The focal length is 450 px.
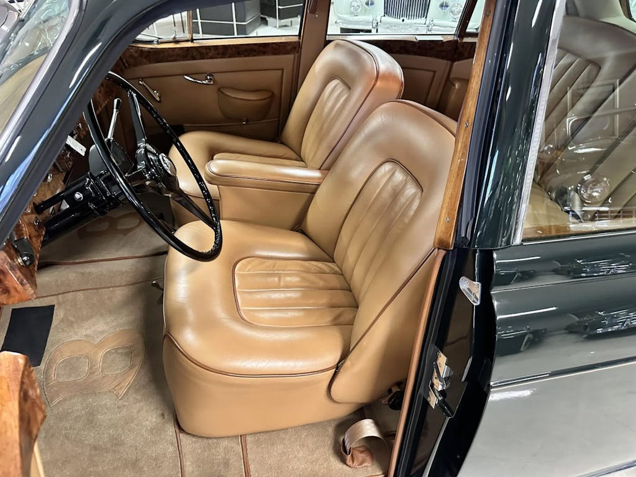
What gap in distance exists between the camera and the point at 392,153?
4.15ft

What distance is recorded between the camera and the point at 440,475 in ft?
3.26

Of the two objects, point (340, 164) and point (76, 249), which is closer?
point (340, 164)

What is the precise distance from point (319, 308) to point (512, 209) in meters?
0.72

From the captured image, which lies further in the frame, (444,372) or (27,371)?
(444,372)

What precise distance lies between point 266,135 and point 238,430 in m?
1.68

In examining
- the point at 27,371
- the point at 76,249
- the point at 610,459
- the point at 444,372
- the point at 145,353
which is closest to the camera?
the point at 27,371

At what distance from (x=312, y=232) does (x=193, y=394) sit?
71 centimetres

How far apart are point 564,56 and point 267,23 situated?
1870 mm

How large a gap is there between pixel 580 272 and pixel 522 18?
458mm

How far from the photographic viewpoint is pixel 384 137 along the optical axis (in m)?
1.31

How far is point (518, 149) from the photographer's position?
699 mm

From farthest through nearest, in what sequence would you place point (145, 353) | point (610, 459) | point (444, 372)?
point (145, 353) → point (610, 459) → point (444, 372)

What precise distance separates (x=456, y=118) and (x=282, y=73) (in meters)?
0.96

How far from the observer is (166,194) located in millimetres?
1293

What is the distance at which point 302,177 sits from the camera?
1.68 m

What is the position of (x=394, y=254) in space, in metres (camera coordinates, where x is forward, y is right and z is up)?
(1.07, 0.18, -0.04)

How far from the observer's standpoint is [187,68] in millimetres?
2227

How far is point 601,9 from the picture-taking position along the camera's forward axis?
801 mm

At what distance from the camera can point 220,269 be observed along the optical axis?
1.36m

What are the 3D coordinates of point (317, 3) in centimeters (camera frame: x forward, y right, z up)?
(221, 0, 114)

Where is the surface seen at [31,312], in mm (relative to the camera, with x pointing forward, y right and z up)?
(1740, -1097, -282)

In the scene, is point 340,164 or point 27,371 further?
point 340,164
